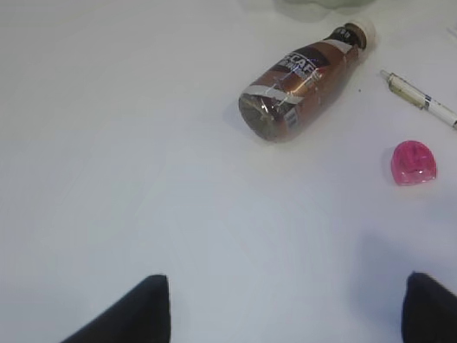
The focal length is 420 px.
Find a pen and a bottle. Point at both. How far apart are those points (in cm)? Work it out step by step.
Pen: at (399, 87), depth ≈ 44.1 cm
Bottle: at (289, 93), depth ≈ 38.9 cm
Difference across the image ≈ 11.6 cm
Depth difference = 44.1 - 38.9 = 5.2 cm
Straight-line distance = √(difference across the image² + depth difference²) = √(11.6² + 5.2²) = 12.7 cm
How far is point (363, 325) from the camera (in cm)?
35.0
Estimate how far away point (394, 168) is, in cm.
39.9
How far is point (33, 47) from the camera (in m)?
0.520
